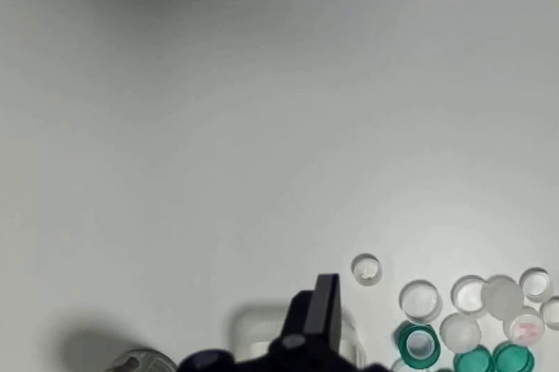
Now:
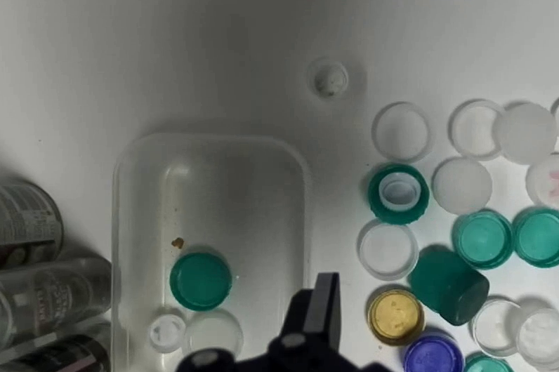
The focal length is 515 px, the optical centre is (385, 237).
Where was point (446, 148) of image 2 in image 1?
[450, 308]
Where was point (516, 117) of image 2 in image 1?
[496, 286]
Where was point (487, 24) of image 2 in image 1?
[477, 224]
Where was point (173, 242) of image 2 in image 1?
out of view
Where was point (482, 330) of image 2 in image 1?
out of view
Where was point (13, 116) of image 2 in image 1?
[137, 307]
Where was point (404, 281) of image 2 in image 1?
out of view
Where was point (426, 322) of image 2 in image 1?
out of view
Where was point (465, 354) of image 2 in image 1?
out of view
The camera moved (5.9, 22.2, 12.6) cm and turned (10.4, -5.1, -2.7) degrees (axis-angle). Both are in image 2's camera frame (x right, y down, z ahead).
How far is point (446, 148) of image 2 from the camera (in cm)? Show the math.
In image 1: (450, 308)
Lens distortion: small
Without the rotation = (450, 308) rotated by (-10.4, 5.1, 2.7) degrees = (495, 413)
Shift in y = 413 − 148 = 265 px
Pixels from centre = 413 − 237 = 176 px
Depth = (focal length × move down − pixels from centre × move ahead) ÷ shift = (515 × 22.2 − 176 × 12.6) ÷ 265 = (11433 − 2217.6) ÷ 265 = 9215.4 ÷ 265 = 34.8 cm
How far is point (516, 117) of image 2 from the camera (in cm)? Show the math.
In image 1: (496, 286)
Lens distortion: small
Without the rotation = (496, 286) rotated by (-10.4, 5.1, 2.7) degrees = (545, 392)
Shift in y = 392 − 117 = 275 px
Pixels from centre = 392 − 237 = 155 px
Depth = (focal length × move down − pixels from centre × move ahead) ÷ shift = (515 × 22.2 − 155 × 12.6) ÷ 275 = (11433 − 1953) ÷ 275 = 9480 ÷ 275 = 34.5 cm
